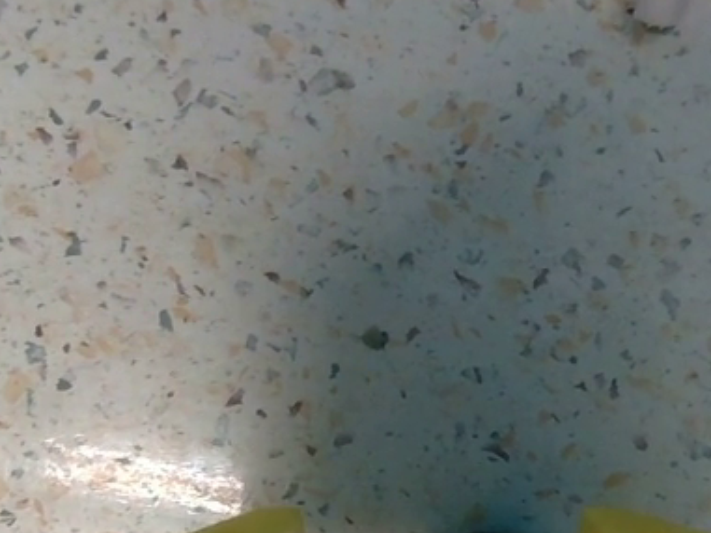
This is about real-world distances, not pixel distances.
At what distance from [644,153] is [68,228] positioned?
0.272 ft

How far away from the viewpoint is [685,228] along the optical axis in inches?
3.84

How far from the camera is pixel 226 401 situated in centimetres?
11.1

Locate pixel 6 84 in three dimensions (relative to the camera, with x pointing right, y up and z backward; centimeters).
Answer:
(-4.9, 2.6, -10.8)

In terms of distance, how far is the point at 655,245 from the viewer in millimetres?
99

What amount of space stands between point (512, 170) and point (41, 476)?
0.085 meters

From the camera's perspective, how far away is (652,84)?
96mm

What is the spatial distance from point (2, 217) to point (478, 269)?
7.0 centimetres

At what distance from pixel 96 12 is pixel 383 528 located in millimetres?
85

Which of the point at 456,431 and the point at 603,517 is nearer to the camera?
the point at 603,517

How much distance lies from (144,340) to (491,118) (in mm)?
60

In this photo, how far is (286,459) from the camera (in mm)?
111

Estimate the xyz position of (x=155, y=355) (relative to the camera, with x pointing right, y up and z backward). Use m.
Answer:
(-0.029, -0.013, -0.111)

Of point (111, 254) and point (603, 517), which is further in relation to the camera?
point (111, 254)

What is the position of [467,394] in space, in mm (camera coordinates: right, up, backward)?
(16, -19, -105)

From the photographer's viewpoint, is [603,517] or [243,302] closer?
[603,517]

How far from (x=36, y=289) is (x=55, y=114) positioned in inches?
1.01

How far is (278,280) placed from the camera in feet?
0.351

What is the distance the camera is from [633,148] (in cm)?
9.7

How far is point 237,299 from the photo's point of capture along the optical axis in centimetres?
10.8

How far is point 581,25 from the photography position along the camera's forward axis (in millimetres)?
96
